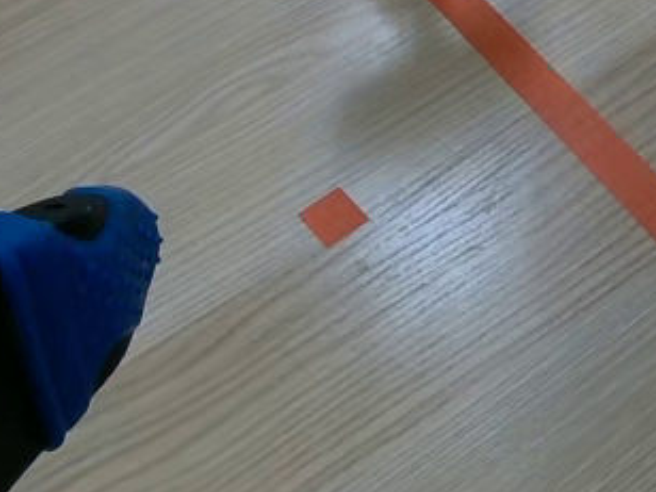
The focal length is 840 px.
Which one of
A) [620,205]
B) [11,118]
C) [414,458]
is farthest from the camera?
[11,118]

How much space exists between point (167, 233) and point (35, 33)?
13.0 centimetres

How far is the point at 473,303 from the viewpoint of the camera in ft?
0.997

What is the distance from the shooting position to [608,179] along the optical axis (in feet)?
1.031

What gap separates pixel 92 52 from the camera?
0.384 m

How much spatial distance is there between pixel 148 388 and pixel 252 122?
0.378 feet

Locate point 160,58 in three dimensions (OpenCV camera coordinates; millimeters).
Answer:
(-73, -84, 376)

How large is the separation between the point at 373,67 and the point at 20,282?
0.283m

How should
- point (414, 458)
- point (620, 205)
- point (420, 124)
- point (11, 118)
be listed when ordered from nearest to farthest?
1. point (414, 458)
2. point (620, 205)
3. point (420, 124)
4. point (11, 118)

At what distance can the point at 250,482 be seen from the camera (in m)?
0.293

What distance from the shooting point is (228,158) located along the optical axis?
1.145 ft

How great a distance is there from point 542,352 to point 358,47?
0.154 meters

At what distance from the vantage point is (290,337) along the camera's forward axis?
0.312m

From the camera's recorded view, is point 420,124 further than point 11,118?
No

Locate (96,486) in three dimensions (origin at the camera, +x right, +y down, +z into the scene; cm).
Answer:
(-7.8, 8.2, 30.3)

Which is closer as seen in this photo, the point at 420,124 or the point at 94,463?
the point at 94,463

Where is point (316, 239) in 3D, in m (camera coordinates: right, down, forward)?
(-0.004, -0.003, 0.326)

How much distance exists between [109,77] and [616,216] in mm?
225

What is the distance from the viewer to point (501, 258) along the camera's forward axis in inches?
12.17

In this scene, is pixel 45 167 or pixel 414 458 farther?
pixel 45 167

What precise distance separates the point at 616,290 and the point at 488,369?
0.055m

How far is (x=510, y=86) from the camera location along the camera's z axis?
1.115ft

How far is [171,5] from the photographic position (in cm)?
38.9
